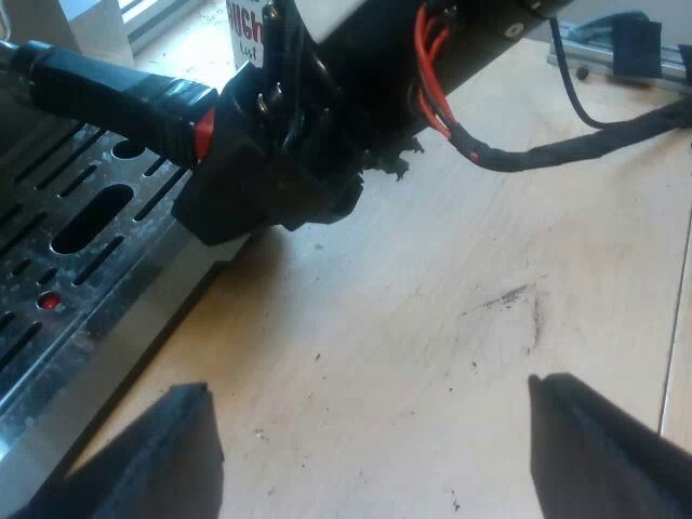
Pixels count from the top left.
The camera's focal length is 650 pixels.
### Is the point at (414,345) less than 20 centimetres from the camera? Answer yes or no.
No

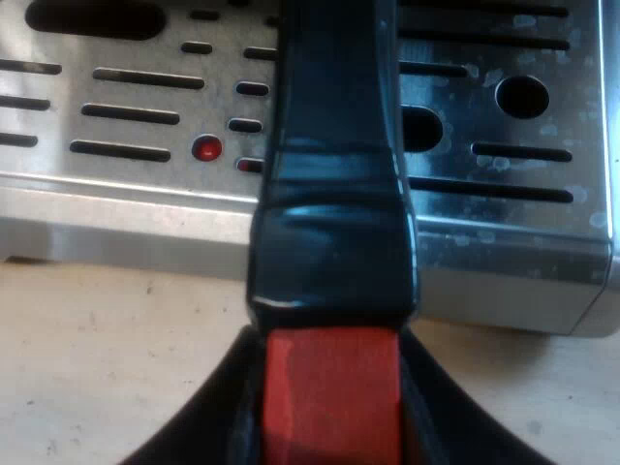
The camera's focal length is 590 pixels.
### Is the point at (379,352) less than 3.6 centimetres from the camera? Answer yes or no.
No

